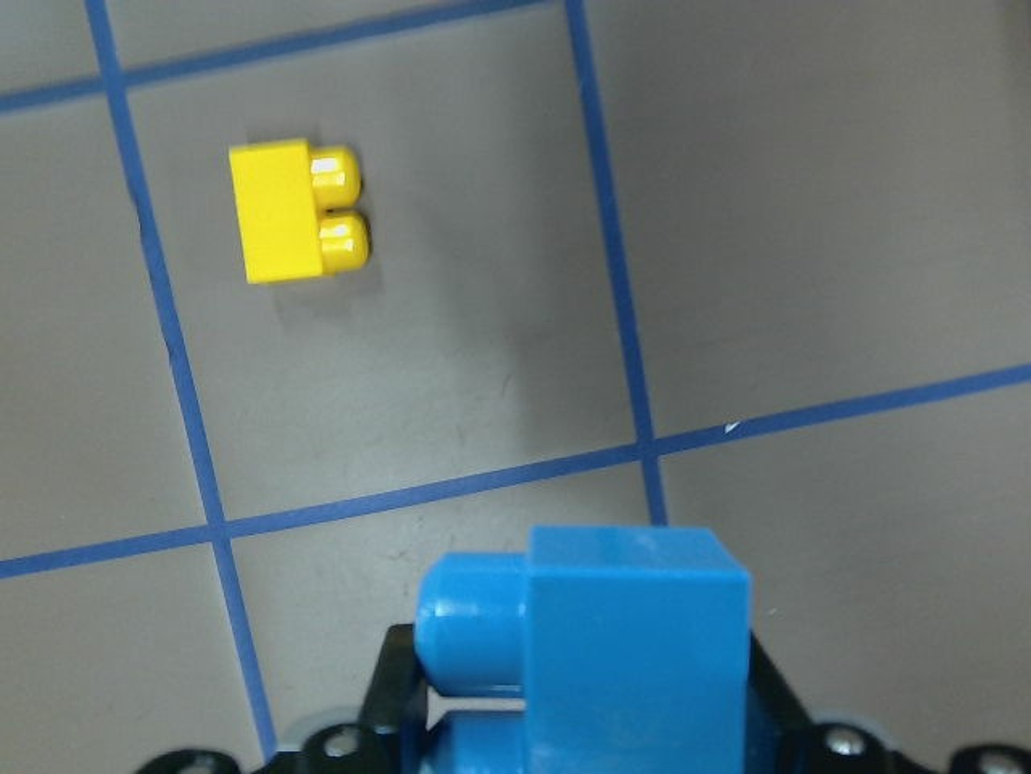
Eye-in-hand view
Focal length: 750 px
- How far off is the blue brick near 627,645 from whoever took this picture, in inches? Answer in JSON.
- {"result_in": 4.9}
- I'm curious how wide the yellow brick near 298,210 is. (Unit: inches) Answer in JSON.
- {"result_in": 2.4}
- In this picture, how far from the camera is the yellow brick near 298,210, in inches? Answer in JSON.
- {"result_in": 14.6}
